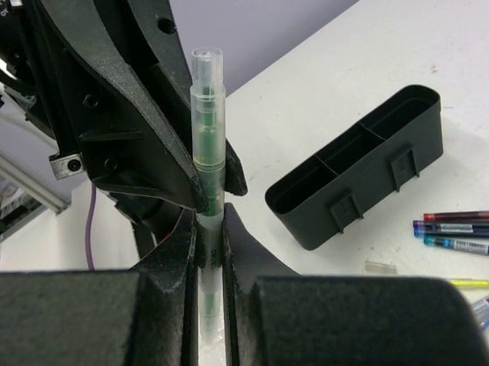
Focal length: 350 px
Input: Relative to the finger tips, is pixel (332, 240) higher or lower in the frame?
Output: lower
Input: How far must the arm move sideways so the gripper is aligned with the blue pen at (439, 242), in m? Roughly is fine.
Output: right by 0.25 m
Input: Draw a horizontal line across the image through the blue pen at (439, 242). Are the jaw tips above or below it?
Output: above
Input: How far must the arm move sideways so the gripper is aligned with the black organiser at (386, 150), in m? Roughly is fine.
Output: right by 0.20 m
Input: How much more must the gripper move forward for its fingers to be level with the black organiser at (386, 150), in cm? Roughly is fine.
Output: 19 cm
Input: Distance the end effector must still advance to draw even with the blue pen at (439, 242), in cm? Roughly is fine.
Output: 10 cm
